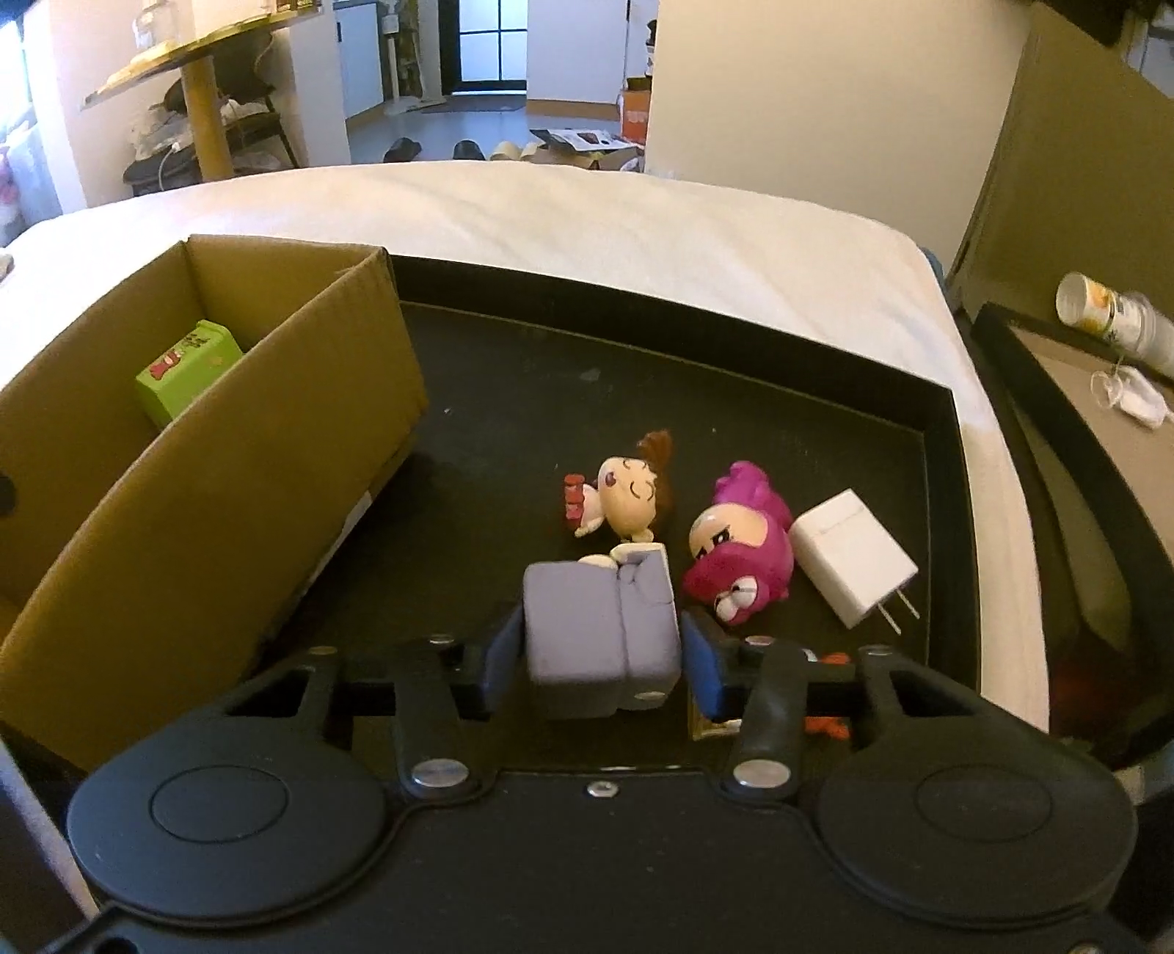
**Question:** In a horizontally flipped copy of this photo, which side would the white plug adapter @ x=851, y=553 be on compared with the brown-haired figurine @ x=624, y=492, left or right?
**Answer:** left

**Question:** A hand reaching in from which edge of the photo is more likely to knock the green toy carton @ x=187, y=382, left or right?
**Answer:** left

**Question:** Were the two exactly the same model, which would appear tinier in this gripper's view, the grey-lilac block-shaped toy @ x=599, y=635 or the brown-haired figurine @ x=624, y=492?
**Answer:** the brown-haired figurine

